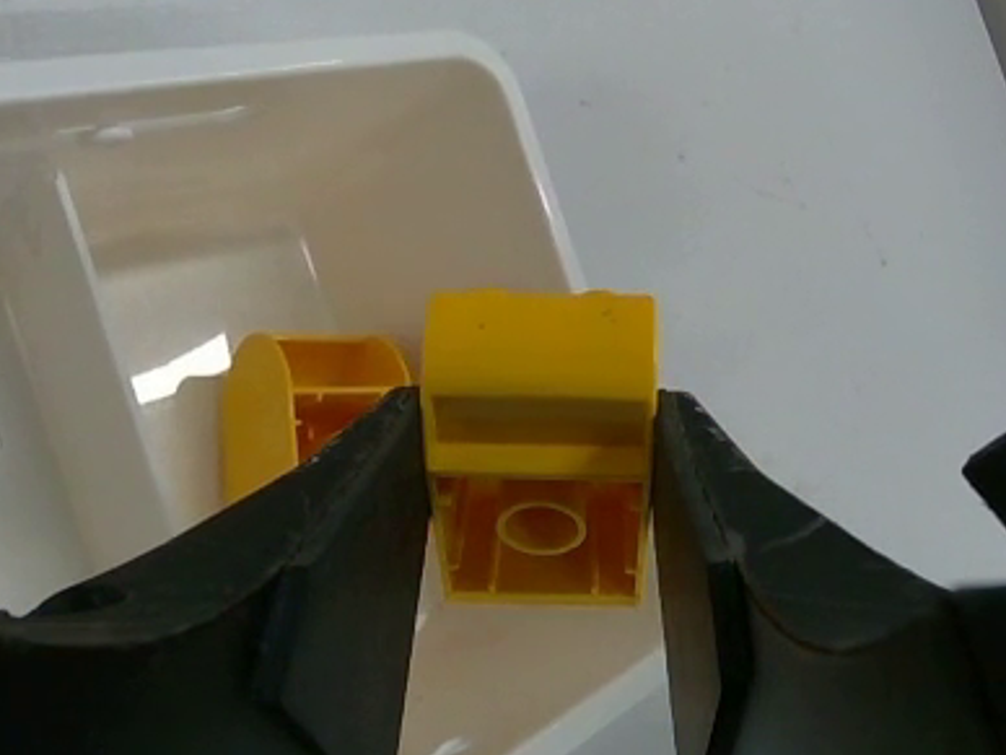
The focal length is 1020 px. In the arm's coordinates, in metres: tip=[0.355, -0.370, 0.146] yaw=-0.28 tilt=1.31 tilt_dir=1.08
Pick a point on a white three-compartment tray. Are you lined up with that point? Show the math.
White three-compartment tray: at (24, 260)
Where the gripper would land if it went straight down: (556, 412)
Offset right in the image ≈ -0.061 m
Offset up in the image ≈ 0.044 m
Image right, in the arm's axes = (cos(yaw), sin(yaw)) = (cos(-0.28), sin(-0.28)) = (0.961, -0.276)
Image up, in the arm's axes = (-sin(yaw), cos(yaw)) = (0.276, 0.961)
Move = offset right × image right + offset up × image up = -0.061 × (0.961, -0.276) + 0.044 × (0.276, 0.961) = (-0.046, 0.059) m
Target = tip + move = (0.355, -0.370) + (-0.046, 0.059) = (0.309, -0.311) m
Length of the move = √((-0.046)² + 0.059²) = 0.075 m
Lined up (within 0.02 m)? 0.075 ≥ 0.02, so no
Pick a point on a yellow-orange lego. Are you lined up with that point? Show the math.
Yellow-orange lego: at (543, 385)
Where the gripper would land if it went straight down: (556, 412)
Offset right in the image ≈ -0.010 m
Offset up in the image ≈ -0.001 m
Image right, in the arm's axes = (cos(yaw), sin(yaw)) = (cos(-0.28), sin(-0.28)) = (0.961, -0.276)
Image up, in the arm's axes = (-sin(yaw), cos(yaw)) = (0.276, 0.961)
Move = offset right × image right + offset up × image up = -0.010 × (0.961, -0.276) + (-0.001) × (0.276, 0.961) = (-0.010, 0.002) m
Target = tip + move = (0.355, -0.370) + (-0.010, 0.002) = (0.345, -0.368) m
Length of the move = √((-0.010)² + 0.002²) = 0.010 m
Lined up (within 0.02 m)? 0.010 < 0.02, so yes
